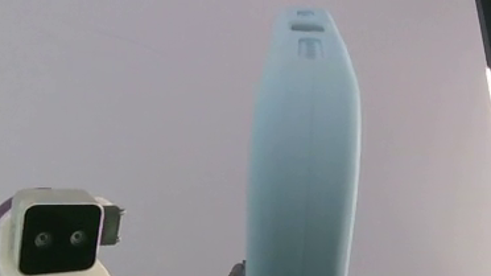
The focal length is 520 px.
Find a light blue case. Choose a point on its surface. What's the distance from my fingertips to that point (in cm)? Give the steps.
Where the fingertips would meet: pixel (282, 274), depth ≈ 14.9 cm
Light blue case: pixel (305, 132), depth ≈ 6.6 cm
Forward = object depth - fingertip depth = 6.6 - 14.9 = -8.3 cm
Right of the fingertips ≈ 0.4 cm
Down from the fingertips ≈ -2.8 cm
Distance = √(forward² + right² + down²) = √((-8.3)² + 0.4² + (-2.8)²) = 8.8 cm
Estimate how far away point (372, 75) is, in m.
0.82
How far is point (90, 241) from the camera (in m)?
0.29
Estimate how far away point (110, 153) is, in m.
0.77
